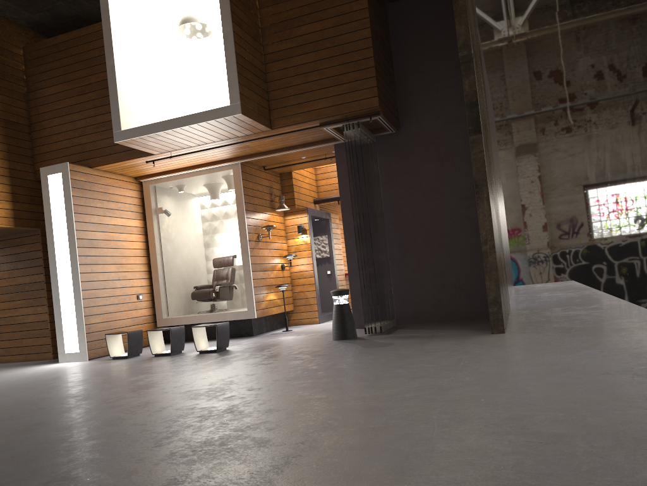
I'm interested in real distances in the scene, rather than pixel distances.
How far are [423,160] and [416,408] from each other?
237 inches

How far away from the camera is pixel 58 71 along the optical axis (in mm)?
9303

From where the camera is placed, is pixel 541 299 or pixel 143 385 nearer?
pixel 143 385

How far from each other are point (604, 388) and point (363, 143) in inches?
212

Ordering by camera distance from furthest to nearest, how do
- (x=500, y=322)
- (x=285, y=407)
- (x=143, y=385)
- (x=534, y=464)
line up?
(x=500, y=322)
(x=143, y=385)
(x=285, y=407)
(x=534, y=464)

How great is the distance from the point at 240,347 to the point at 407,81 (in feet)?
15.9

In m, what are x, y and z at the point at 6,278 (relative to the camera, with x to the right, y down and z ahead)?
(-5.53, 0.12, 9.77)

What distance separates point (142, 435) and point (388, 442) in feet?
5.26

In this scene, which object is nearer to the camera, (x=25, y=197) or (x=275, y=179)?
(x=25, y=197)

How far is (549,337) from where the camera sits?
574 cm

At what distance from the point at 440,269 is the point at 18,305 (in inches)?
283

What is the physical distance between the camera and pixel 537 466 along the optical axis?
2.21m

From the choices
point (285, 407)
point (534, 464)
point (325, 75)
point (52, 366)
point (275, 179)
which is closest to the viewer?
point (534, 464)

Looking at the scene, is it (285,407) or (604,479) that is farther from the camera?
(285,407)

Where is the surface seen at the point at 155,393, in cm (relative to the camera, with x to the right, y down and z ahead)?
(-148, 108, 491)

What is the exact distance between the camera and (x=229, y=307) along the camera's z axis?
38.2 feet

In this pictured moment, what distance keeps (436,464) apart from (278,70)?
6.81 meters

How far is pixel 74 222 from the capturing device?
8.66 metres

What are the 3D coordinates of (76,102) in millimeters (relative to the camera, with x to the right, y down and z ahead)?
(-4051, -2757, 9189)

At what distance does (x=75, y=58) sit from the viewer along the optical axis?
919cm

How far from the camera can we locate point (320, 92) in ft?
25.5

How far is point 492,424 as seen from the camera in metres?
2.86

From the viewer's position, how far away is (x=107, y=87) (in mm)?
8981
